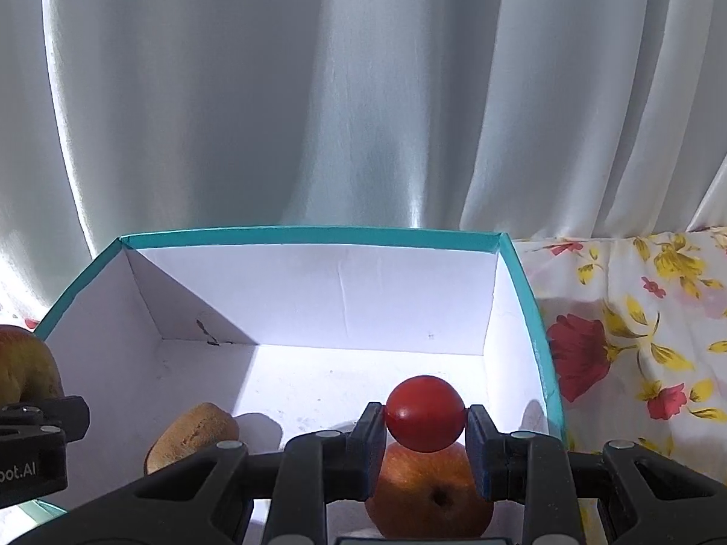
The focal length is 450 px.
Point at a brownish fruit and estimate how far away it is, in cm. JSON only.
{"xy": [195, 435], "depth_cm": 23.8}
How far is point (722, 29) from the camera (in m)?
0.314
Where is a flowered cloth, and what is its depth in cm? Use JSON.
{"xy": [718, 359], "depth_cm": 33.0}
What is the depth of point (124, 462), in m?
0.254
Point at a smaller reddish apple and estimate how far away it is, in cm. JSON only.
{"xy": [433, 493], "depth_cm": 20.6}
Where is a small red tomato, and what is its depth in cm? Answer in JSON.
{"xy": [424, 410], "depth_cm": 13.3}
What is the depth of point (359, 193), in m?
0.377
